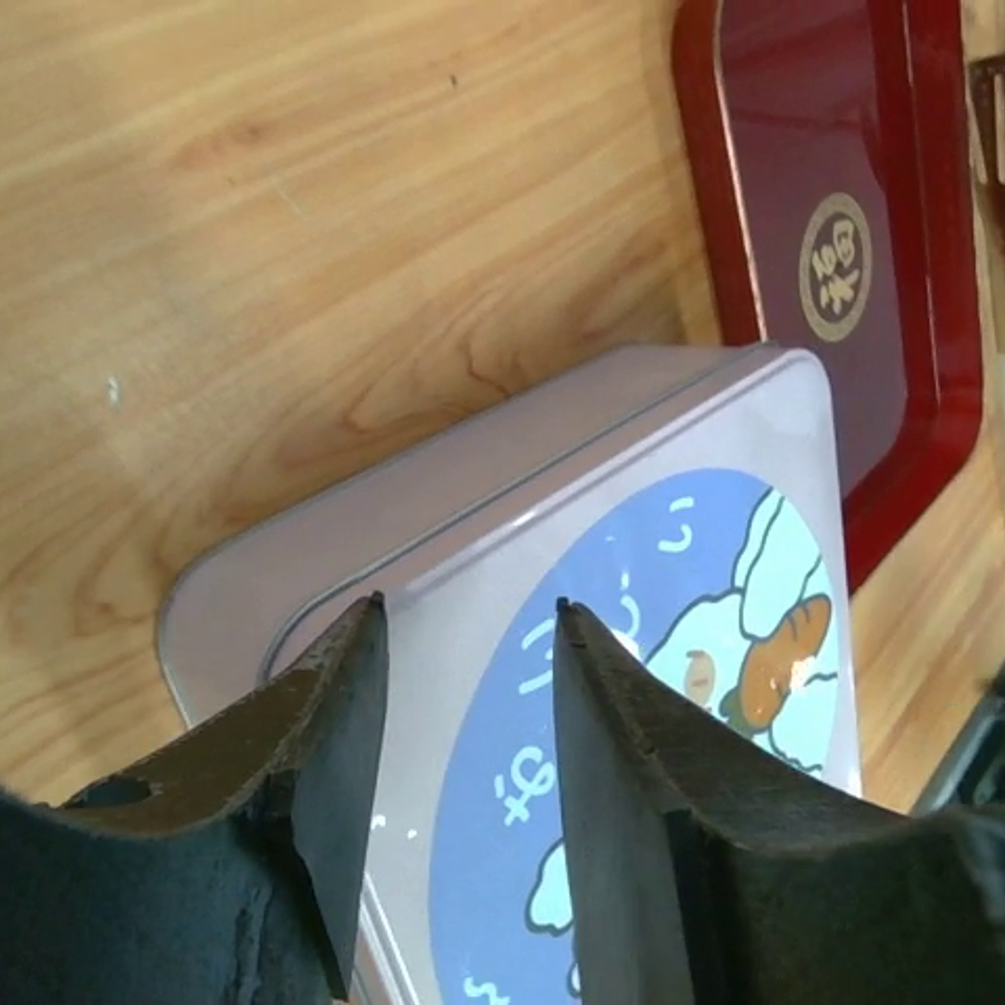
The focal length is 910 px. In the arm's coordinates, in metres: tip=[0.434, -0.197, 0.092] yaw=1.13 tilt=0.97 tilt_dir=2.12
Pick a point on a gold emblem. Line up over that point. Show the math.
Gold emblem: at (840, 246)
Going straight down, the gripper lands at: (400, 595)
Error right in the picture ≈ 0.247 m
Error up in the picture ≈ 0.097 m
Picture right, in the arm's axes = (cos(yaw), sin(yaw)) = (cos(1.13), sin(1.13)) = (0.427, 0.904)
Picture up, in the arm's axes = (-sin(yaw), cos(yaw)) = (-0.904, 0.427)
Move = error right × picture right + error up × picture up = 0.247 × (0.427, 0.904) + 0.097 × (-0.904, 0.427) = (0.018, 0.265) m
Target = tip + move = (0.434, -0.197) + (0.018, 0.265) = (0.452, 0.068) m
Length of the move = √(0.018² + 0.265²) = 0.266 m
Lined up before the move (within 0.02 m)? 0.266 ≥ 0.02, so no
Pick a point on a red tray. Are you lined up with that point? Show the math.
Red tray: at (821, 82)
Going straight down, the gripper lands at: (400, 595)
Error right in the picture ≈ 0.224 m
Error up in the picture ≈ 0.152 m
Picture right, in the arm's axes = (cos(yaw), sin(yaw)) = (cos(1.13), sin(1.13)) = (0.427, 0.904)
Picture up, in the arm's axes = (-sin(yaw), cos(yaw)) = (-0.904, 0.427)
Move = error right × picture right + error up × picture up = 0.224 × (0.427, 0.904) + 0.152 × (-0.904, 0.427) = (-0.042, 0.267) m
Target = tip + move = (0.434, -0.197) + (-0.042, 0.267) = (0.392, 0.070) m
Length of the move = √((-0.042)² + 0.267²) = 0.270 m
Lined up (within 0.02 m)? 0.270 ≥ 0.02, so no
